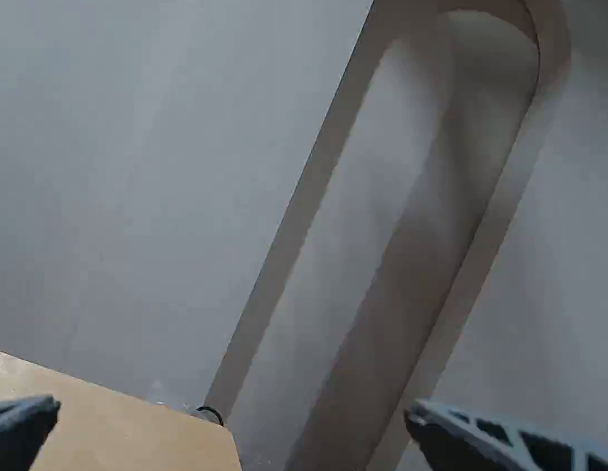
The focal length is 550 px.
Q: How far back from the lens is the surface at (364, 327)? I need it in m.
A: 2.159
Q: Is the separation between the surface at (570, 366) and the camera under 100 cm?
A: no
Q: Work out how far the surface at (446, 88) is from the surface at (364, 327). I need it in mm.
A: 967
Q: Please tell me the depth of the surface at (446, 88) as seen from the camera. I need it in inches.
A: 83.1
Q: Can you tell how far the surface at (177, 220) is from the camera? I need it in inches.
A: 67.3
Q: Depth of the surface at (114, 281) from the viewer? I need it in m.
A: 1.680
